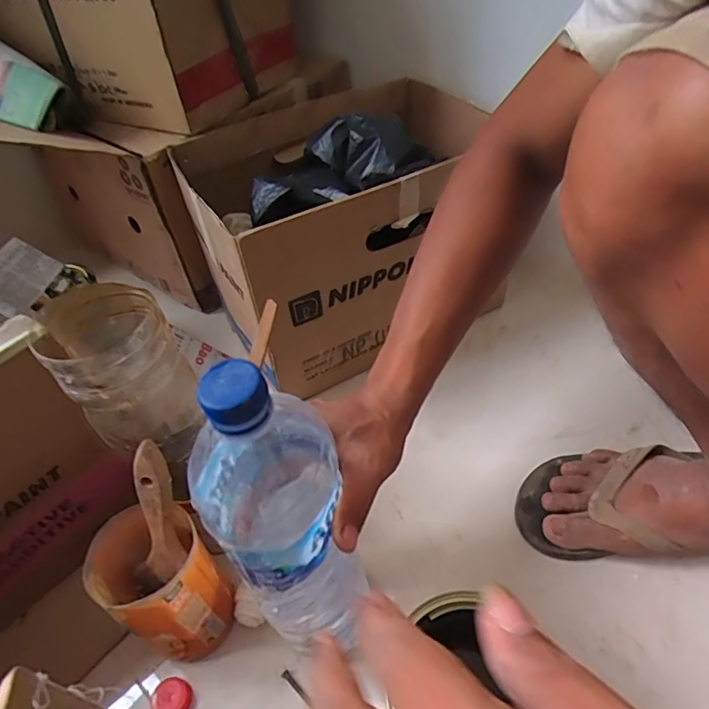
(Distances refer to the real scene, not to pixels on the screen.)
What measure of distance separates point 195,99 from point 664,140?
550 mm

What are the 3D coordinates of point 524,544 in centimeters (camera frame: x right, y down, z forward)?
(16.3, 18.2, 49.9)

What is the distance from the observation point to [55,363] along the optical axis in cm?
32.1

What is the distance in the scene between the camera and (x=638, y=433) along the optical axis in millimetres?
576

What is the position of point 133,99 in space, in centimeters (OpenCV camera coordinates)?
(-27.0, -31.1, 63.4)

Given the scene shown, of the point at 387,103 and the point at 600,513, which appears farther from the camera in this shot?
the point at 387,103

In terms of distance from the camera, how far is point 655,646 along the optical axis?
1.406 feet

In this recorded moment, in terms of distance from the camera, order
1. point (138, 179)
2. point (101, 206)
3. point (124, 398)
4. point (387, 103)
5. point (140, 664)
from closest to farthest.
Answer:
1. point (124, 398)
2. point (140, 664)
3. point (138, 179)
4. point (387, 103)
5. point (101, 206)

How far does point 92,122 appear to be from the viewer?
66.9 centimetres

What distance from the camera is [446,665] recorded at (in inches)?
5.52

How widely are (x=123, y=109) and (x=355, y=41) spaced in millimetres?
356

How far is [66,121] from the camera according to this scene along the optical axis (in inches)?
25.04

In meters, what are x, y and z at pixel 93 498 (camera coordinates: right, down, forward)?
(-0.242, 0.133, 0.482)

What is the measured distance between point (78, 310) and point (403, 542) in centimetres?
36.0

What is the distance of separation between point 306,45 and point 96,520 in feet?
2.18

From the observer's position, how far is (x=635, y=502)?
0.46 metres

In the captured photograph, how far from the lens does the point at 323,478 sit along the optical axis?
0.40 m

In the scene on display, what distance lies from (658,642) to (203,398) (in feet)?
1.42

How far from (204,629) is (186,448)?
154 mm

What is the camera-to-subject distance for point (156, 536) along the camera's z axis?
1.324ft

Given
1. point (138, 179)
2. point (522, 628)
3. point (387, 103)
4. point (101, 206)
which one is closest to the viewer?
point (522, 628)

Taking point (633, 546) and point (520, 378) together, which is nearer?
point (633, 546)

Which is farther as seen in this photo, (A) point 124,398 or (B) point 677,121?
(A) point 124,398
